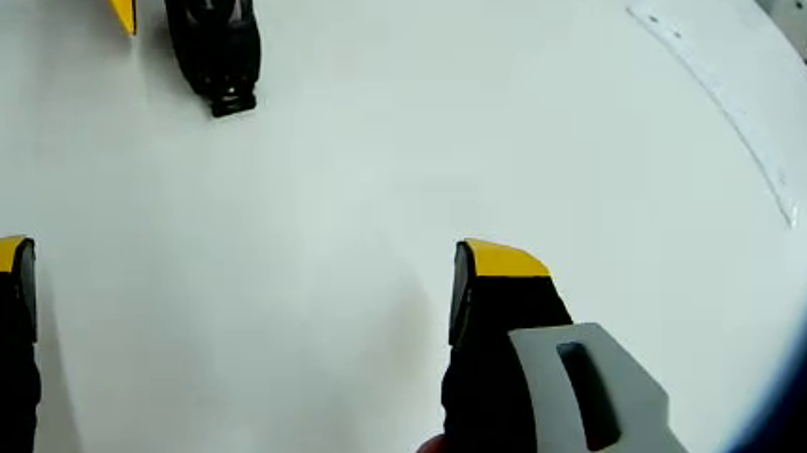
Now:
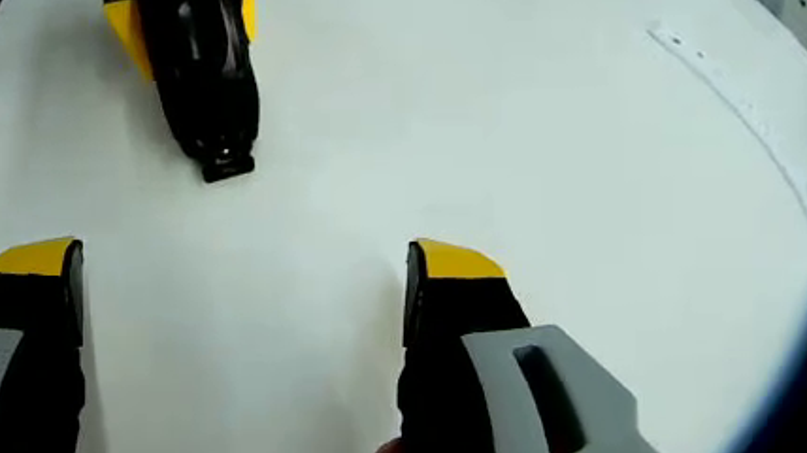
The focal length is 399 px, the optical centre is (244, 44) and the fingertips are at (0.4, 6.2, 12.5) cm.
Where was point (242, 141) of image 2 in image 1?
[245, 82]
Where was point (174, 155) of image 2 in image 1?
[184, 93]
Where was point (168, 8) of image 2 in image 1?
out of view
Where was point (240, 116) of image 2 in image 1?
[243, 60]
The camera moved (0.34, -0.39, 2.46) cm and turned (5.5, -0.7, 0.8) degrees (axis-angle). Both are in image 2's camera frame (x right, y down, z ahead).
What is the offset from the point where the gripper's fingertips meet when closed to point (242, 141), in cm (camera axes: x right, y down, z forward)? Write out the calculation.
Same point in image 1: (245, 82)
Lens distortion: too large to triangulate
Depth ≈ 17.6 cm
Right of the camera = (x - centre x) × depth / focal length = (242 - 244) × 17.6 / 399 = -0.1 cm
Down from the camera = (y - centre y) × depth / focal length = (141 - 44) × 17.6 / 399 = 4.3 cm
From the fingertips = (right, down, depth) - fingertips = (-0.1, 4.3, 17.6) - (0.4, 6.2, 12.5) = (-0.5, -1.9, 5.1) cm
Would closing now pinch that exact spot? no
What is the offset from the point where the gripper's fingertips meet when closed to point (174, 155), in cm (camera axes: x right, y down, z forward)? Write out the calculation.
Same point in image 1: (184, 93)
Lens distortion: too large to triangulate
Depth ≈ 19.2 cm
Right of the camera ≈ -3.5 cm
Down from the camera ≈ 5.5 cm
From the fingertips = (right, down, depth) - fingertips = (-3.5, 5.5, 19.2) - (0.4, 6.2, 12.5) = (-3.9, -0.7, 6.7) cm
Would closing now pinch that exact spot? no
